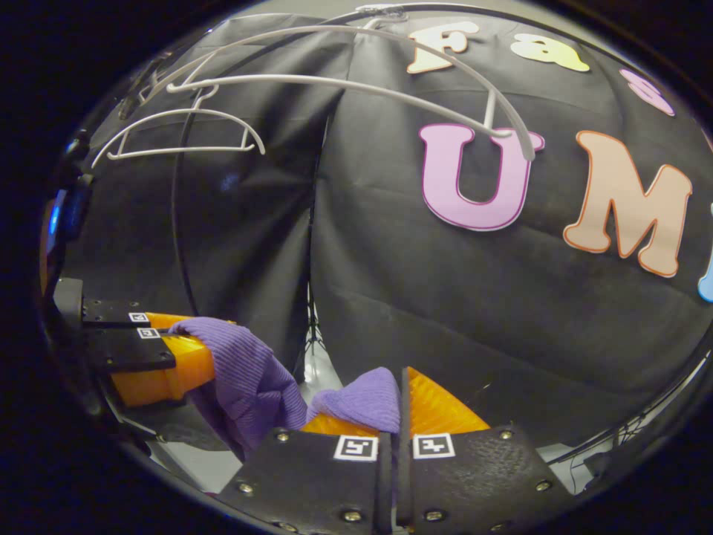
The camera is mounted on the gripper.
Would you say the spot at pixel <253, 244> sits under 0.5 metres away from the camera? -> no
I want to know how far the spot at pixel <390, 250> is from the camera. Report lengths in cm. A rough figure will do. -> 60 centimetres
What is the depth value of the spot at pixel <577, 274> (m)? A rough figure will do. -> 0.32 metres
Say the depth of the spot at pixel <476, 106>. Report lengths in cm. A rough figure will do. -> 39 centimetres
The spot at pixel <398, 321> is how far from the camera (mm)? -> 632 millimetres
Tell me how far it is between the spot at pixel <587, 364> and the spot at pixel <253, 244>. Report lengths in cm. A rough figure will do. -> 97 centimetres
